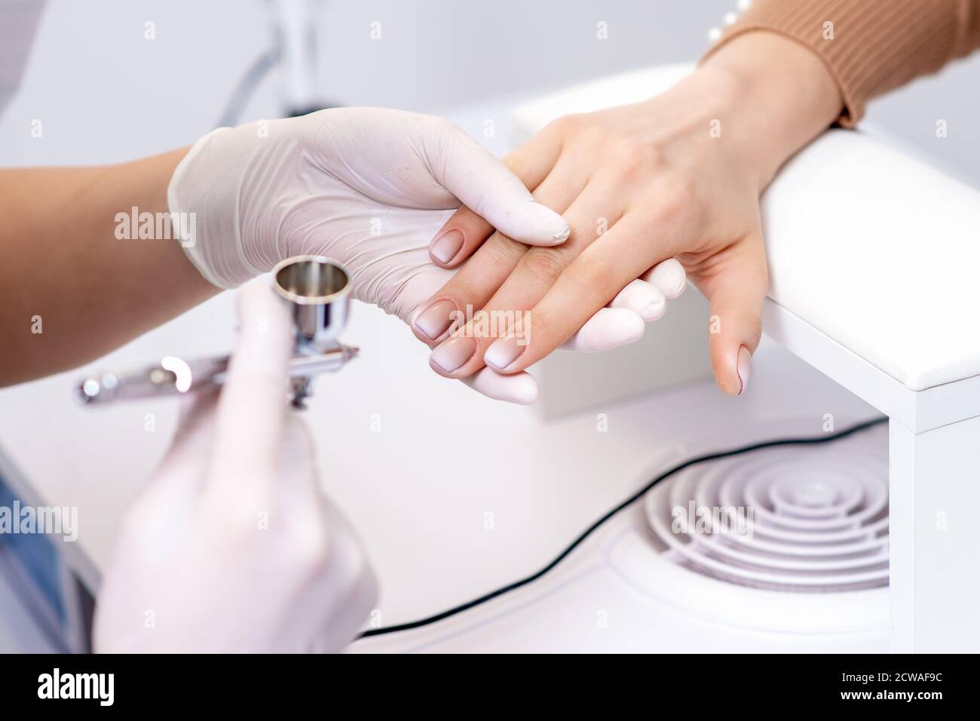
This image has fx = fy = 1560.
closest to cam between the white latex glove at (375, 214) and the airbrush tool at (310, 342)? Tell me briefly.

Closer: the airbrush tool

Give me the range from the camera to the circular vent grille at (780, 518). Answer in a sentence.

I'd say 815 mm.

What's the straight distance from the circular vent grille at (780, 518) over to the airbrush tool at (310, 342)? Tell me briefly.

About 356 mm.

Give me the width of the white latex glove at (375, 214), please. Tell me briefly.

Close to 85 mm.

